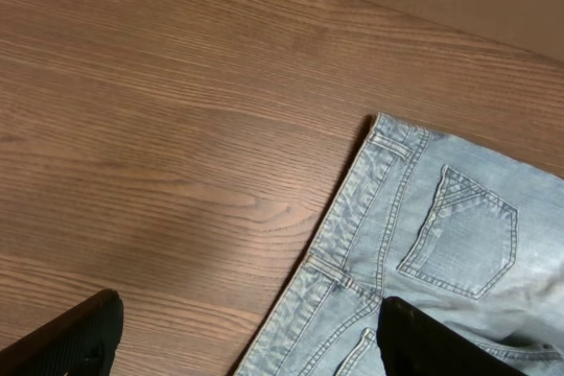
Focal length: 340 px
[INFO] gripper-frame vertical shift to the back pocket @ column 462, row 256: 17.1 centimetres down.
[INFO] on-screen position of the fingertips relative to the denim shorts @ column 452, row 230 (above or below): Below.
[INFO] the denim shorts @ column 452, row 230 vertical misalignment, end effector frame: 14.4 centimetres down.
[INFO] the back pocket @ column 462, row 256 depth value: 39.1 centimetres.
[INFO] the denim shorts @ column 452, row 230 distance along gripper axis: 26.1 centimetres.
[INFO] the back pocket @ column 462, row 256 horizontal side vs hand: Right.
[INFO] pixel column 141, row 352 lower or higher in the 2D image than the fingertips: Lower.
